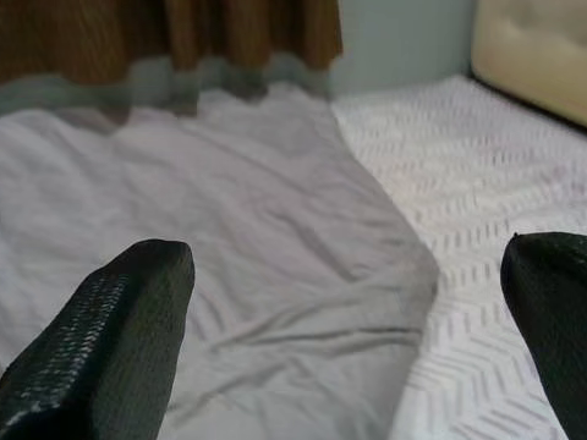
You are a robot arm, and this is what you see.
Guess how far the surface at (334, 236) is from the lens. 59.4 cm.
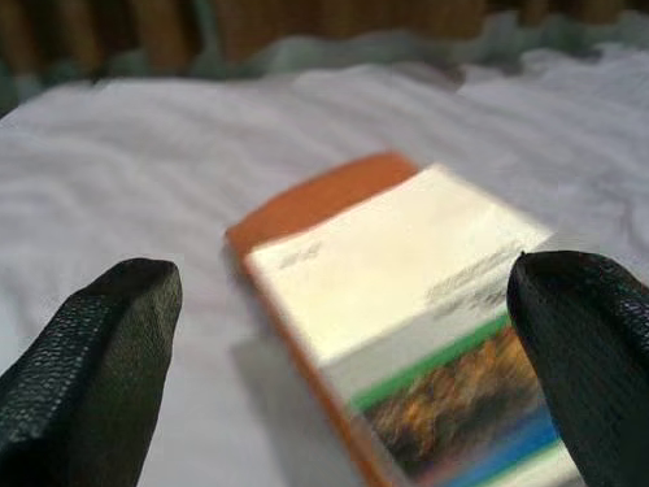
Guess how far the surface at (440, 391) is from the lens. 30.7 cm.
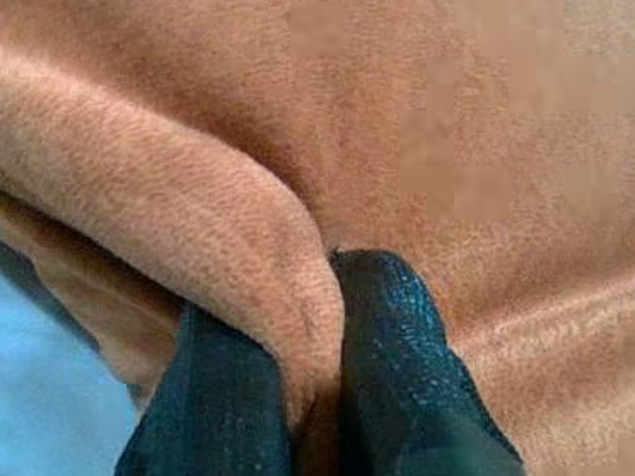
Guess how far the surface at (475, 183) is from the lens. 10.8 cm.
